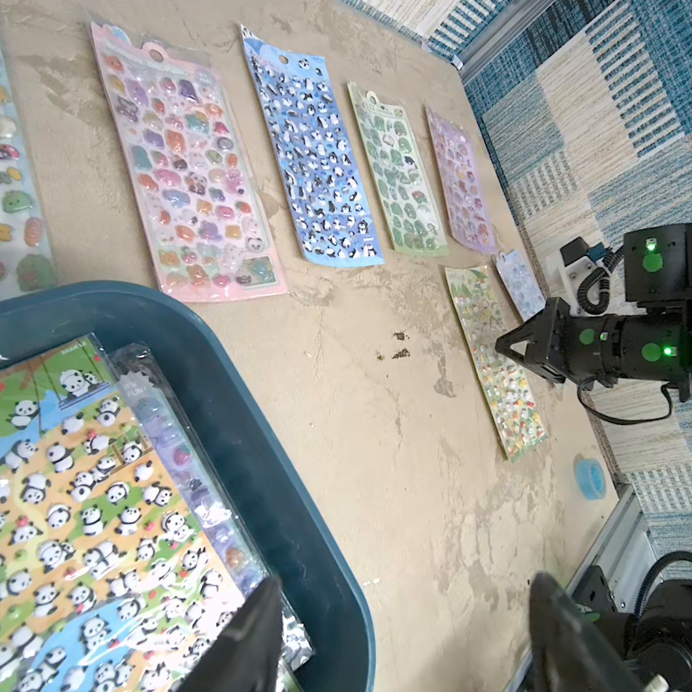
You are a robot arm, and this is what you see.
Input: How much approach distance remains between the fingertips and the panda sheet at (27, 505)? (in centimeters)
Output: Something like 8.6 centimeters.
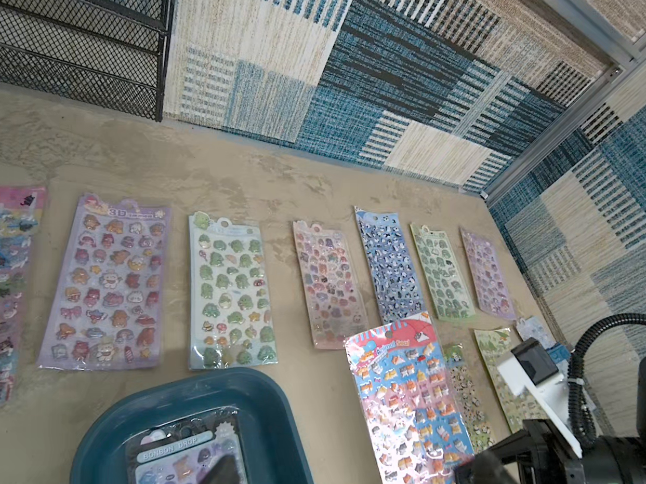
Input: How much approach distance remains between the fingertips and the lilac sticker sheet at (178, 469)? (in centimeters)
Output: Something like 14.6 centimeters.
